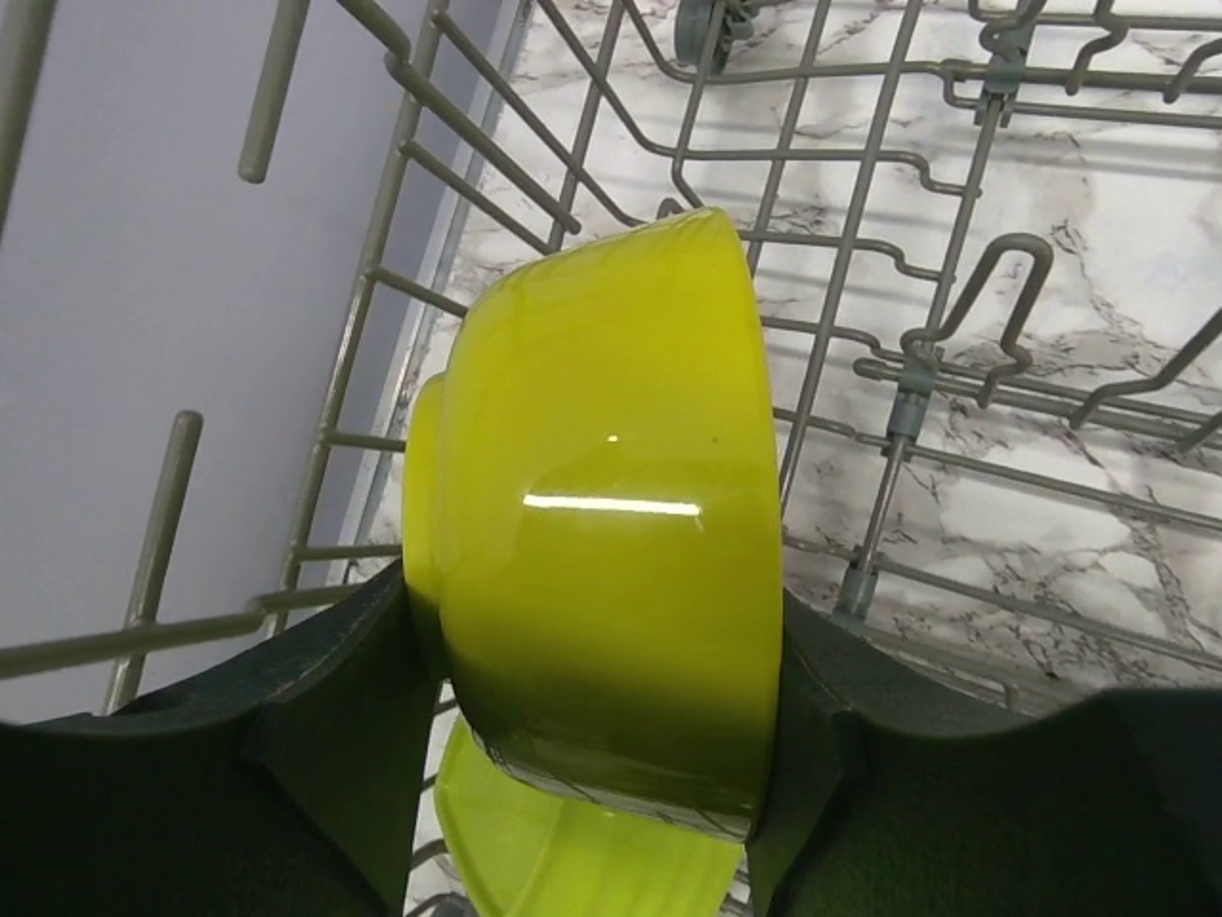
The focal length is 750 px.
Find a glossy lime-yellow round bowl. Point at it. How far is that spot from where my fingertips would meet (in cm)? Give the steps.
Where the fingertips would meet: pixel (583, 562), depth ≈ 14.9 cm
Glossy lime-yellow round bowl: pixel (596, 535), depth ≈ 9.2 cm
Forward = object depth - fingertip depth = 9.2 - 14.9 = -5.7 cm
Right of the fingertips ≈ 0.4 cm
Down from the fingertips ≈ -1.0 cm
Total distance = √(forward² + right² + down²) = √((-5.7)² + 0.4² + (-1.0)²) = 5.8 cm
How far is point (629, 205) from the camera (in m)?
0.327
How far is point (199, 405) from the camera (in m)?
0.311
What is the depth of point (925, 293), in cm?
28.2
